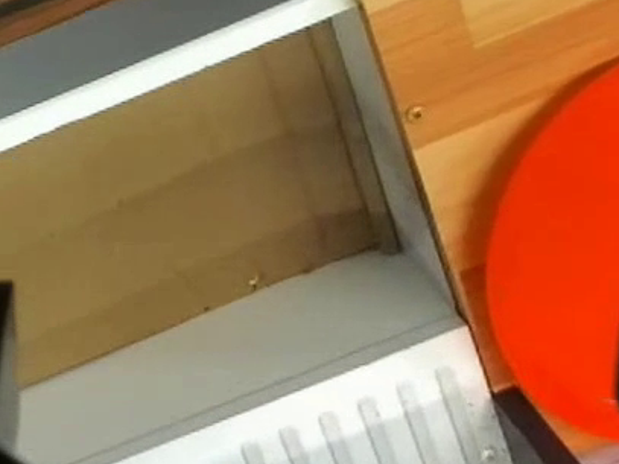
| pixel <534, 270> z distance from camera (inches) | 19 |
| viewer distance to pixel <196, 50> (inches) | 18 |
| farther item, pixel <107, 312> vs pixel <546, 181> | pixel <107, 312> |
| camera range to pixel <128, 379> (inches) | 22 |
